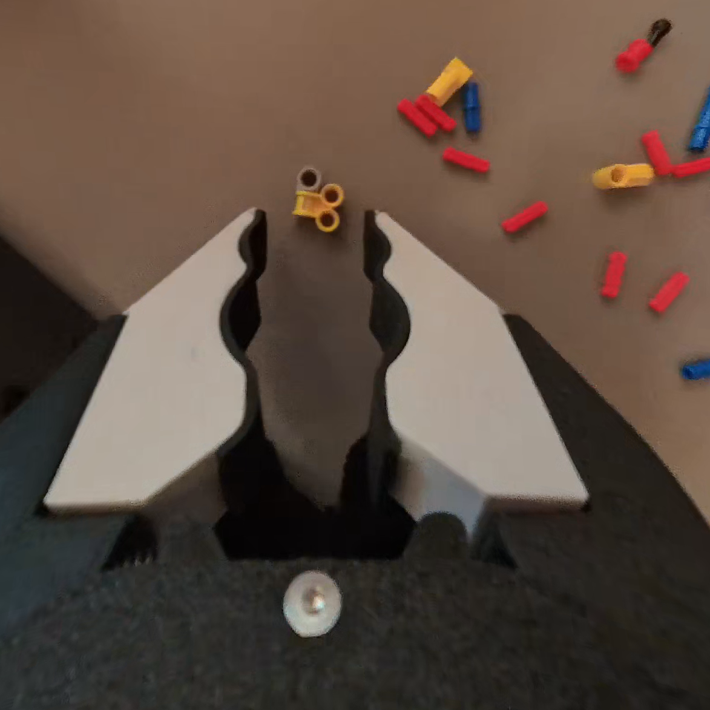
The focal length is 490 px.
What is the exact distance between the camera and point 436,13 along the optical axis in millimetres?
149

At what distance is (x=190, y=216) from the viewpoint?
155 mm

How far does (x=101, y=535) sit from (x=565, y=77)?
0.18m

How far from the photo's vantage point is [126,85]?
144mm

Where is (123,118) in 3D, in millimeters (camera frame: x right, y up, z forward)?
(-78, 79, 146)

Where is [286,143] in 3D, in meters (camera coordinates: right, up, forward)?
(-0.023, 0.072, 0.153)

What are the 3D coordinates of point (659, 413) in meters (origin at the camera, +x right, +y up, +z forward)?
(0.104, -0.017, 0.183)

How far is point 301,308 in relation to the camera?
164 millimetres

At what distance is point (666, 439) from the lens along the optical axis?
0.607ft

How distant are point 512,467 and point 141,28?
169 mm

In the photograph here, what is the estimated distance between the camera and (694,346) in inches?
7.08

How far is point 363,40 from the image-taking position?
149 mm

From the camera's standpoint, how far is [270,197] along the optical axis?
0.511 ft

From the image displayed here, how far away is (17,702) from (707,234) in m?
0.21

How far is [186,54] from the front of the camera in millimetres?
144
